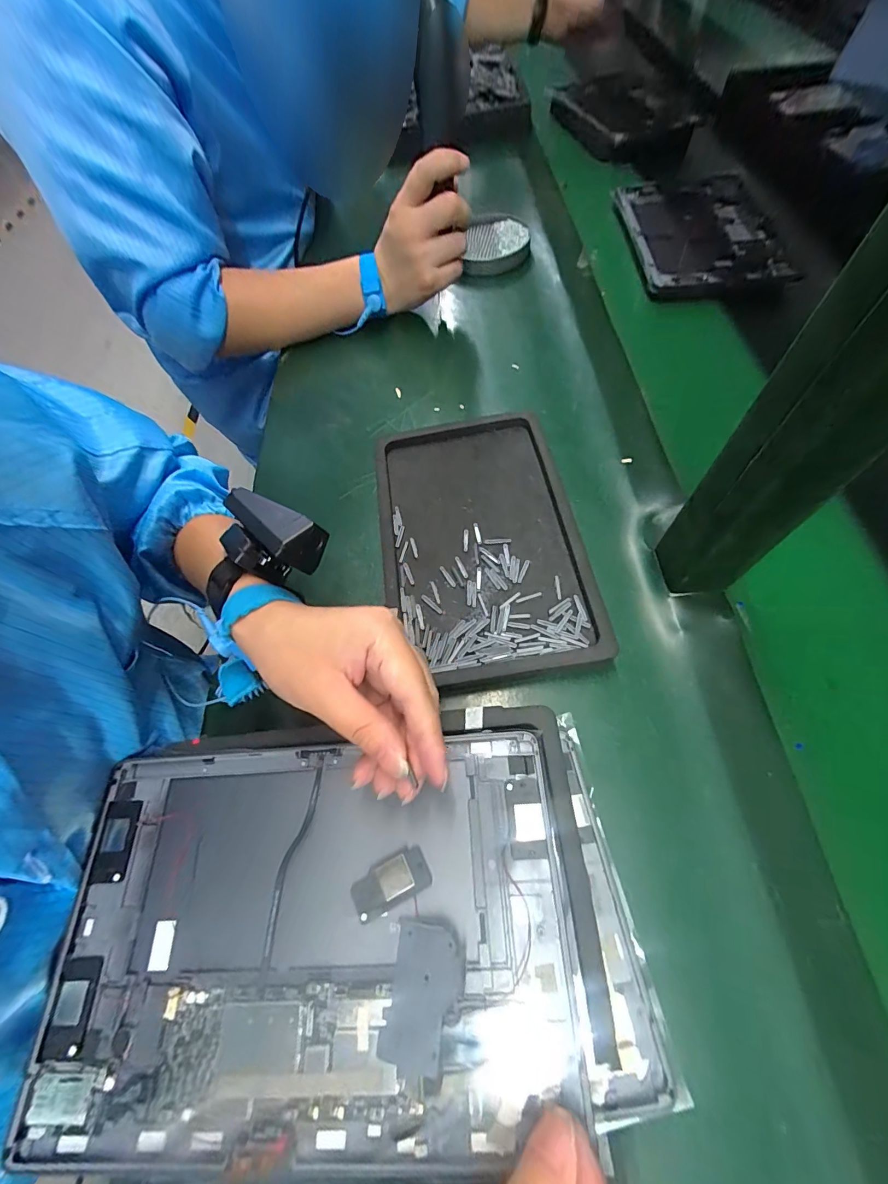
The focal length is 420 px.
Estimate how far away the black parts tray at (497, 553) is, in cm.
34.3
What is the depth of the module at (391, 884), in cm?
22.0
